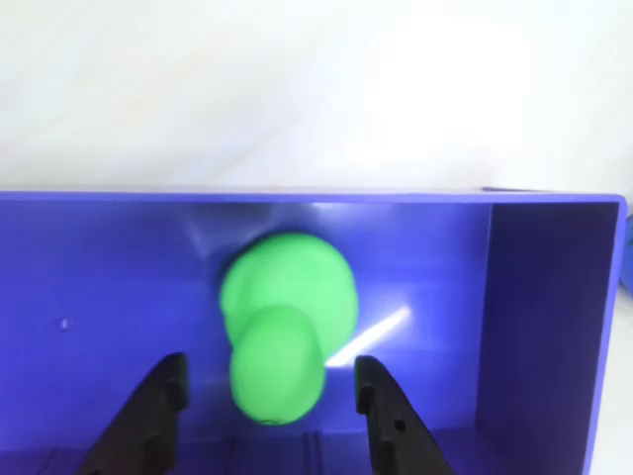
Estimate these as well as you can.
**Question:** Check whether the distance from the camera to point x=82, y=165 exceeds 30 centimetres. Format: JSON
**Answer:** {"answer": false}

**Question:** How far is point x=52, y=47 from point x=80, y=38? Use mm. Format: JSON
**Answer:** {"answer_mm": 15}

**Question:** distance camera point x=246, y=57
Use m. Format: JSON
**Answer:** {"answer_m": 0.183}

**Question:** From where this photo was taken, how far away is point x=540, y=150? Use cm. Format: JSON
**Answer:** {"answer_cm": 19.4}

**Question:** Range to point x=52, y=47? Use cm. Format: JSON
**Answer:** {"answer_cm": 17.6}

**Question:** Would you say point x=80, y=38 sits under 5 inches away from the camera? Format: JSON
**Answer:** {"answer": false}

